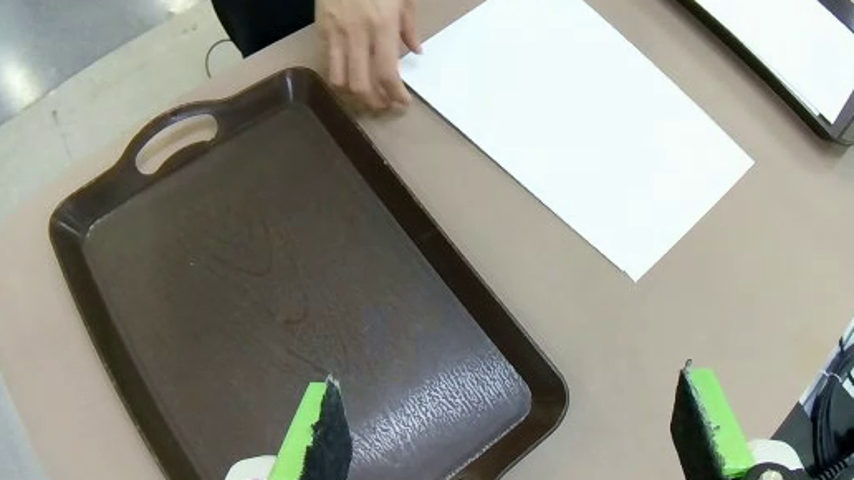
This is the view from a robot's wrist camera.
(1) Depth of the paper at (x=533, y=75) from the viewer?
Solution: 60.1 centimetres.
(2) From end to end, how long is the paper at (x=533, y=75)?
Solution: 32.2 centimetres.
